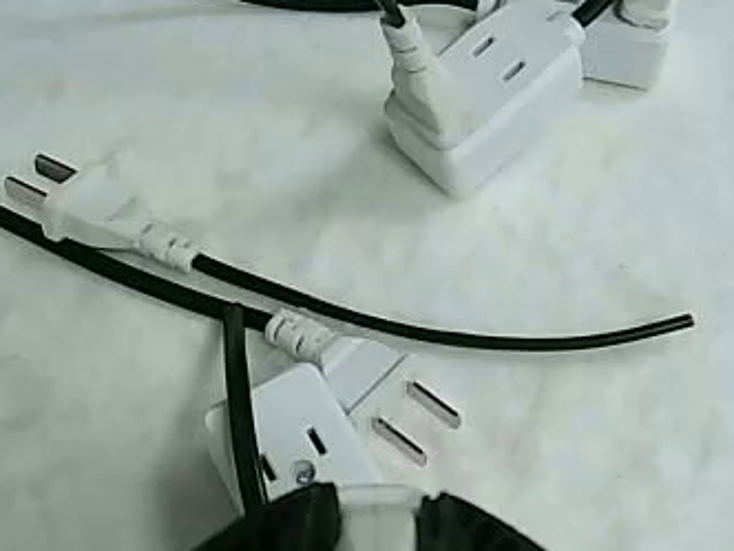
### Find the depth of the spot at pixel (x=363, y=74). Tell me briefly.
Maybe 29.7 cm.

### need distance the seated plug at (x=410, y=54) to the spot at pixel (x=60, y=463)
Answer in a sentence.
It comes to 12.5 cm.

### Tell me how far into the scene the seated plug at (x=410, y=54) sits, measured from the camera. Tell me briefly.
Somewhere near 23.5 cm.

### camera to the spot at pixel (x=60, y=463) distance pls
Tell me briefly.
About 23.5 cm.

